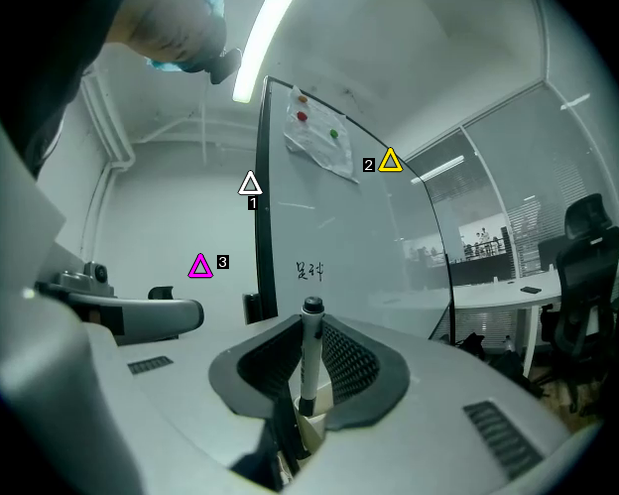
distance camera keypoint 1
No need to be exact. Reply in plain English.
Somewhere near 2361 millimeters.
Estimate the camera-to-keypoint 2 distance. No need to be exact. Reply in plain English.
592 millimeters or so.
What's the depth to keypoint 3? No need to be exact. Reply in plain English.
Somewhere near 1757 millimeters.
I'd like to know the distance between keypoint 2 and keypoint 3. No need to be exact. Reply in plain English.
It's about 2266 millimeters.
